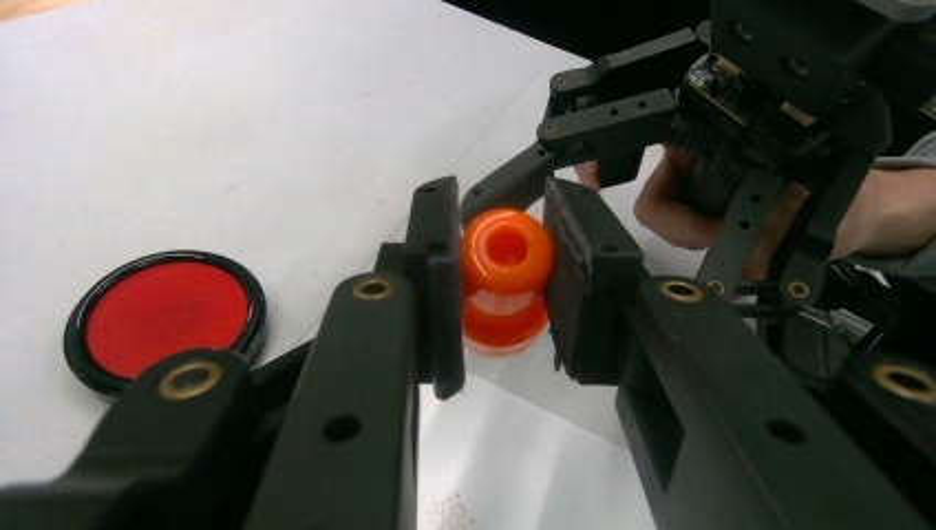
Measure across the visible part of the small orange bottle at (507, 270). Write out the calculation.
Real size ≈ 3.4 cm
Endpoints: (507, 210), (507, 354)
Size in the image = 354 − 210 = 144 px
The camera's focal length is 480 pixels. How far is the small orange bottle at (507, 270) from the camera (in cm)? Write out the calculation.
Depth = focal length × real size ÷ size in the image = 480 × 3.4 ÷ 144 = 11.3 cm
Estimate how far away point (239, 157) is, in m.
0.269
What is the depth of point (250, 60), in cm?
33.4
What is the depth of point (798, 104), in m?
0.147
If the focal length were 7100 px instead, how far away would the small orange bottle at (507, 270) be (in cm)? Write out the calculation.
Depth = focal length × real size ÷ size in the image = 7100 × 3.4 ÷ 144 = 167.6 cm
